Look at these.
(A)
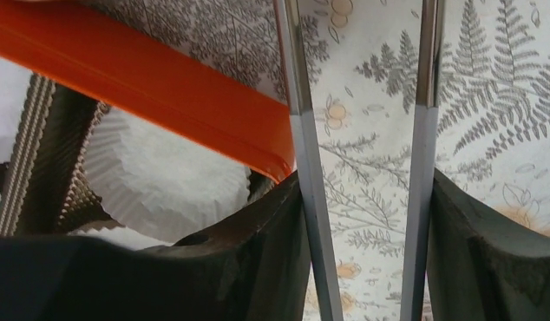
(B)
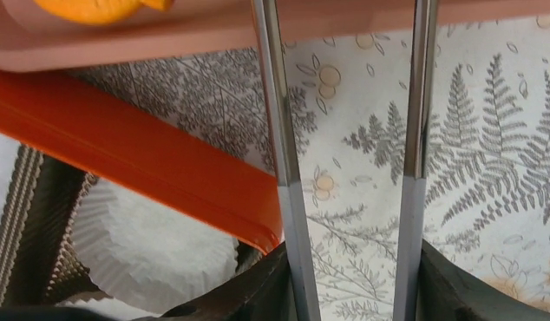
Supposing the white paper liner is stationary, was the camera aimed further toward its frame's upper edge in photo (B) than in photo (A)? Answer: yes
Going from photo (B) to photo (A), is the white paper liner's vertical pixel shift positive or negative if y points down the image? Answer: negative
